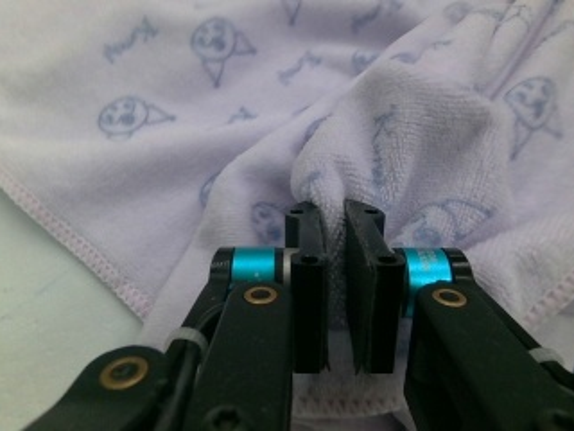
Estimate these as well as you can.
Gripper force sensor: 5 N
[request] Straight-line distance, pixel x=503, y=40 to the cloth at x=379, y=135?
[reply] 8.7 cm
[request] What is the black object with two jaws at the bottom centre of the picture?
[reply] It is a robotic gripper.
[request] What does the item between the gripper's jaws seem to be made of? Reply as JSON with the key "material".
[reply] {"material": "terry fabric"}
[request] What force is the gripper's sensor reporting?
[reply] 5 N
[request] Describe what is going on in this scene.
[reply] A black robotic gripper with bright blue cylindrical parts is closing on a bunched-up fold of pale lavender fabric. The fabric is printed with small blue-grey cartoon designs and has stitched edges. It lies on a plain, pale surface.
